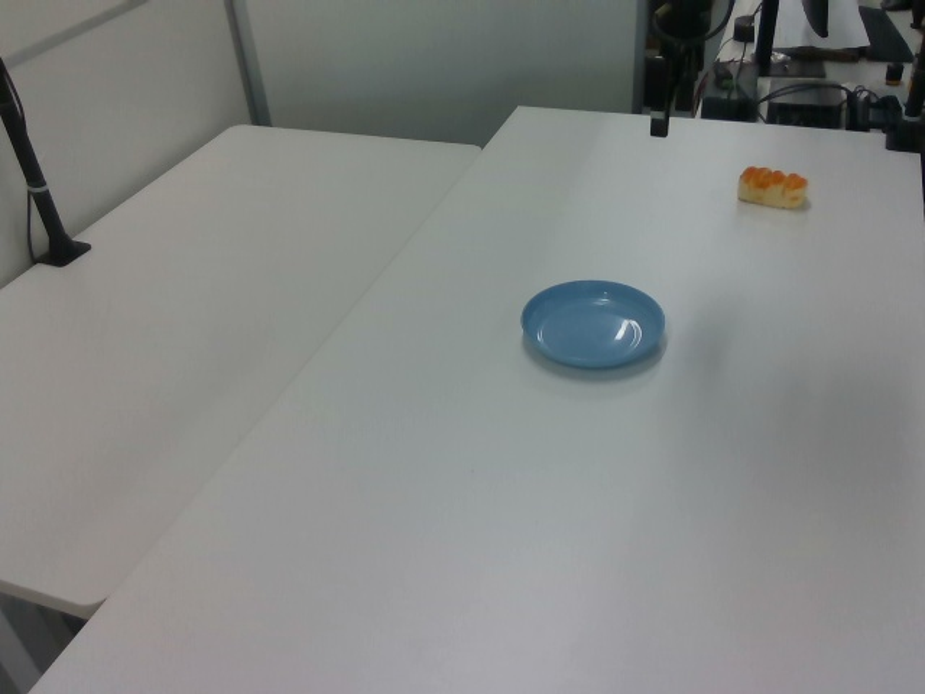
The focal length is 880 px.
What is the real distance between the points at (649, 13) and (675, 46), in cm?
5.1
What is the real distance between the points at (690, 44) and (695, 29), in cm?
5.3
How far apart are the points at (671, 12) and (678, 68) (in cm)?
6.9
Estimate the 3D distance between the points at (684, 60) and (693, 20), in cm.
5.0
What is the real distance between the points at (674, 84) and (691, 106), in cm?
10.2
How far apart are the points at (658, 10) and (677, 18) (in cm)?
2.4
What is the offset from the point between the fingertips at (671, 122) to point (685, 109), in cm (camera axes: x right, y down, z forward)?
2.6, -2.4, 2.7
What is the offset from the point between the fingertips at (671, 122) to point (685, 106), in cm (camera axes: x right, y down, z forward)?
2.5, -2.7, 2.5
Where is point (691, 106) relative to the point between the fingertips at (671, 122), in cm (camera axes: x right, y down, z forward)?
3.2, -2.6, 2.1
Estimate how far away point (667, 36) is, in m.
1.04
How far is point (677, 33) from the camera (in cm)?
103.7
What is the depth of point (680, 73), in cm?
106.6
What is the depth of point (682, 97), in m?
1.16
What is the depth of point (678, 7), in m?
1.02
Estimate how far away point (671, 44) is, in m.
1.05
